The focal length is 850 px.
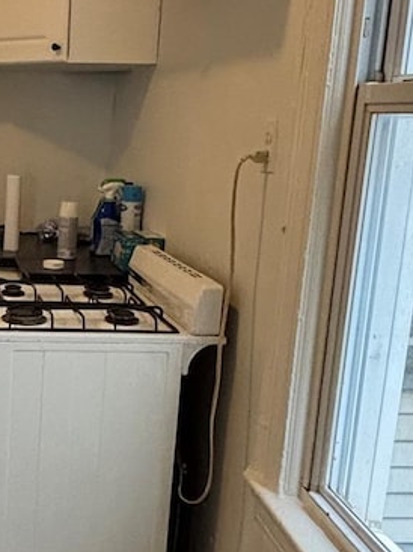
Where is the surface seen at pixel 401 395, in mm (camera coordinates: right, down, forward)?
(365, 225, 1600)

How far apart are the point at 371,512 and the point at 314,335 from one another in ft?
1.19

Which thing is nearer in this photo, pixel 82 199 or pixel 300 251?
pixel 300 251

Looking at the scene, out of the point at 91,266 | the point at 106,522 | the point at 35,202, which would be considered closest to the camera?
the point at 106,522

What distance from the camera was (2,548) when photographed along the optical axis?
2.09m

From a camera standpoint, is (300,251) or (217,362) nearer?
(300,251)

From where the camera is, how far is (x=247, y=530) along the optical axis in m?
1.95

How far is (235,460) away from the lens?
210 cm

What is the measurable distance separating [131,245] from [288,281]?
1.13 metres

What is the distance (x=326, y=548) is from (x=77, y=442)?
708 millimetres

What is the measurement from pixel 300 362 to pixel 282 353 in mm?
50

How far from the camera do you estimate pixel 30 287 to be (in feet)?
8.06

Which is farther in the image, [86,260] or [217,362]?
[86,260]

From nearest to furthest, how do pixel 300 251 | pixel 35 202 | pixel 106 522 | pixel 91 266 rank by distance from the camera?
pixel 300 251 → pixel 106 522 → pixel 91 266 → pixel 35 202

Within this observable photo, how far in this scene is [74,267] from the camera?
2939 mm

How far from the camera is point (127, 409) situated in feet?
6.84

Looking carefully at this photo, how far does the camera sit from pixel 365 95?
1615 millimetres

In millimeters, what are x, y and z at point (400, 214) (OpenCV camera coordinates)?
(364, -114, 1610)

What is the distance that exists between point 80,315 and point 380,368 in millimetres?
801

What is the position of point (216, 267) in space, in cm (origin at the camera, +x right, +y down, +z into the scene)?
(3, -2, 227)

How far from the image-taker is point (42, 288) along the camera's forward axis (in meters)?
2.48

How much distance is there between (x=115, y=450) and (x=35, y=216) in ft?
5.78

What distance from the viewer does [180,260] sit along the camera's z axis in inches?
101
